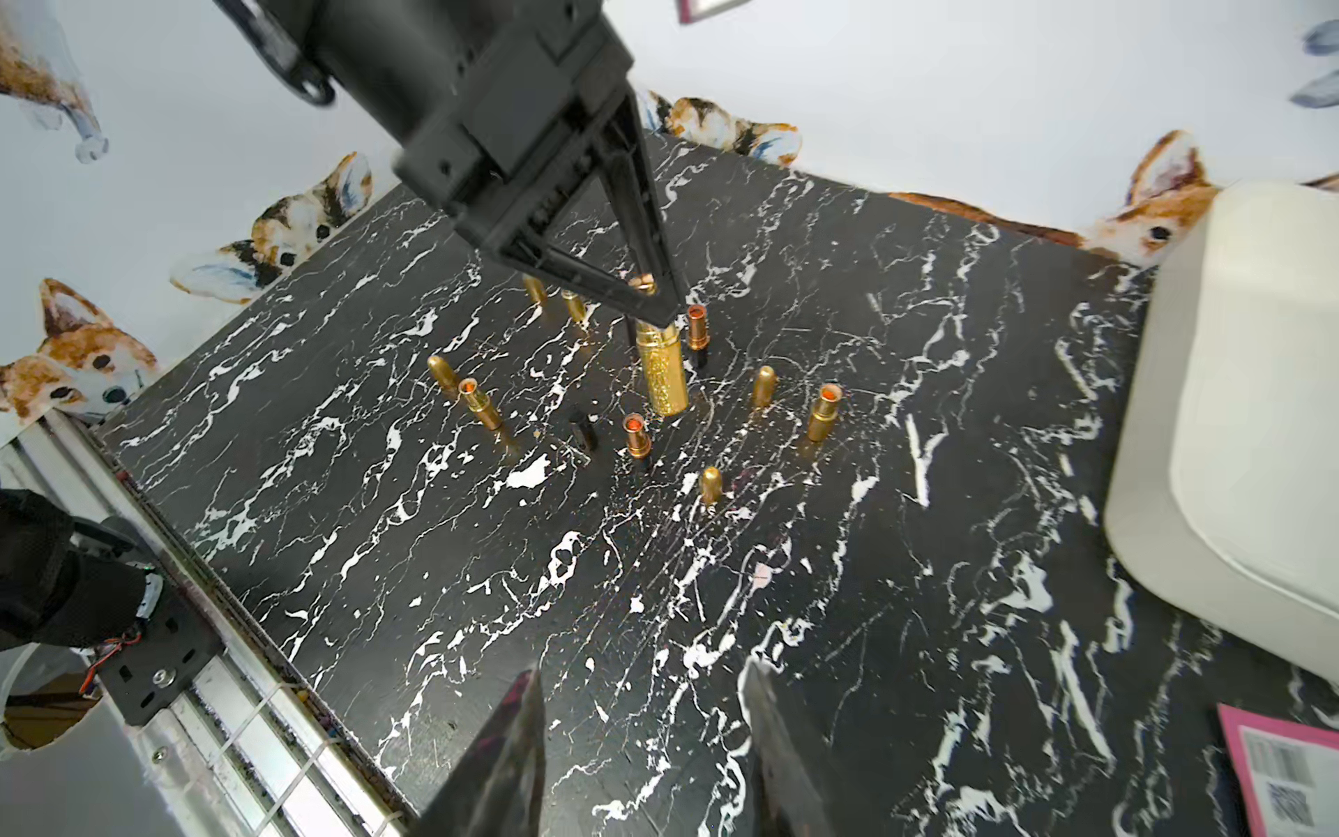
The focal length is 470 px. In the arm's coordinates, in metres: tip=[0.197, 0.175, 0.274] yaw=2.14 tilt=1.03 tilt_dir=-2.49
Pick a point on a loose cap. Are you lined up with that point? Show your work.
Loose cap: at (712, 483)
Spot straight below the gripper: (699, 726)
Error right in the picture ~ 0.017 m
Error up in the picture ~ 0.155 m
Picture right, in the arm's axes = (cos(yaw), sin(yaw)) = (cos(2.14), sin(2.14)) = (-0.539, 0.842)
Picture up, in the arm's axes = (-sin(yaw), cos(yaw)) = (-0.842, -0.539)
Move = error right * picture right + error up * picture up = 0.017 * (-0.539, 0.842) + 0.155 * (-0.842, -0.539) = (-0.140, -0.069) m
New position = tip + move = (0.197, 0.175) + (-0.140, -0.069) = (0.057, 0.106) m
Length of the move = sqrt((-0.140)**2 + (-0.069)**2) = 0.156 m
Lined up (within 0.02 m)? 0.156 >= 0.02, so no
